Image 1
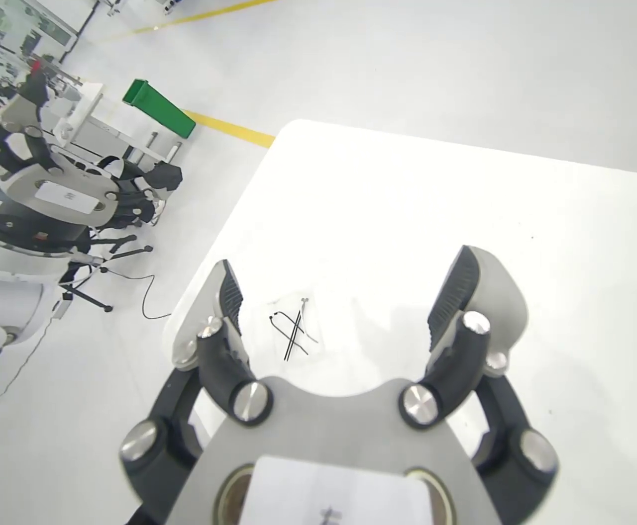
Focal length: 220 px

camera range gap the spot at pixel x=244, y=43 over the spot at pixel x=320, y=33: 1.6 feet.
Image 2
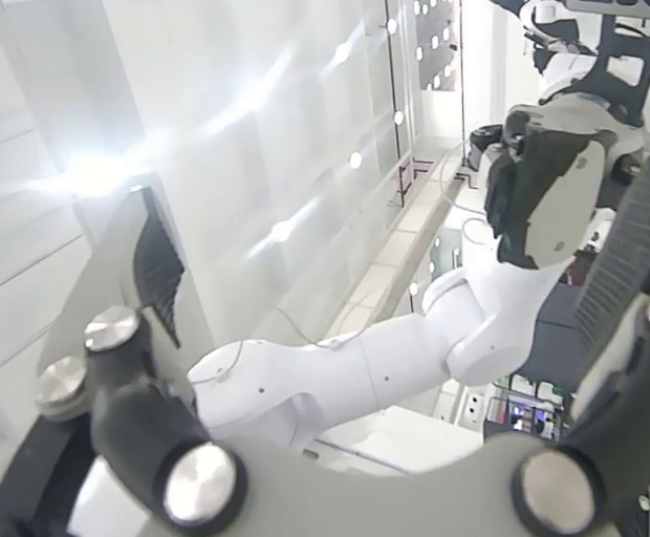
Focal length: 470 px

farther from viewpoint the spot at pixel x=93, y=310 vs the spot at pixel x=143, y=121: The spot at pixel x=143, y=121.
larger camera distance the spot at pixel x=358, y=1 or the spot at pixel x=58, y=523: The spot at pixel x=358, y=1.
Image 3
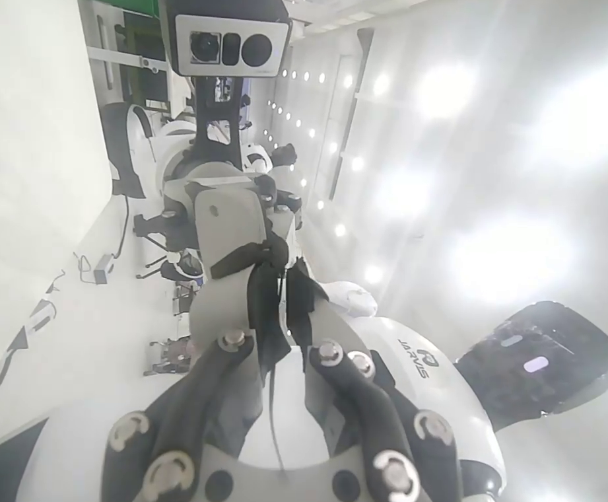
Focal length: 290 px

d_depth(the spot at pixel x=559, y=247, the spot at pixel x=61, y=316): 7.0 feet.
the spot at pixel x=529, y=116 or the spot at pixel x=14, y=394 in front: The spot at pixel x=14, y=394.
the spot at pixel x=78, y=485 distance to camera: 1.0 feet.
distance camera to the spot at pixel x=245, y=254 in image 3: 0.4 feet.
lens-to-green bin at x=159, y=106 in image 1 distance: 6.4 feet.
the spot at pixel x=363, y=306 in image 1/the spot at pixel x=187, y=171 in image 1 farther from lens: The spot at pixel x=187, y=171 in image 1.
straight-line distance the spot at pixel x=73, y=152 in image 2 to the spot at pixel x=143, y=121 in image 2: 2.6 feet.
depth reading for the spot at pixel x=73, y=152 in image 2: 17.5 feet.
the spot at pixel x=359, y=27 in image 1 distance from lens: 5.2 feet.
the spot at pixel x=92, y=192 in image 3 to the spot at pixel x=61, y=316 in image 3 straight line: 5.5 feet.
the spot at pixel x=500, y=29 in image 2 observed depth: 23.7 feet.
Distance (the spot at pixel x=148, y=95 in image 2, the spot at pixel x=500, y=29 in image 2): 19.3 feet.
